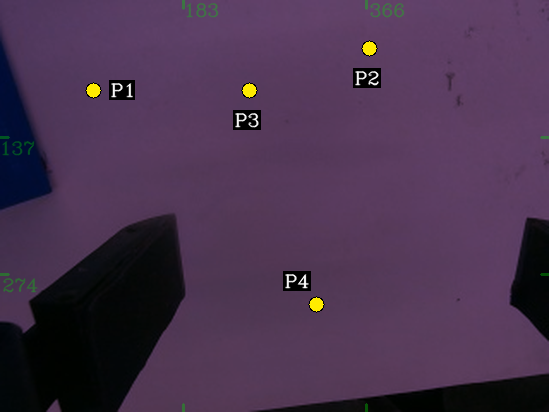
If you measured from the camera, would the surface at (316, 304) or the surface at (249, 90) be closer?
The surface at (249, 90).
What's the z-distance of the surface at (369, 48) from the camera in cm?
15.7 cm.
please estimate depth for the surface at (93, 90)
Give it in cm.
17.0 cm.
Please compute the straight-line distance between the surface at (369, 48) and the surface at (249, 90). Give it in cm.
5.5 cm.
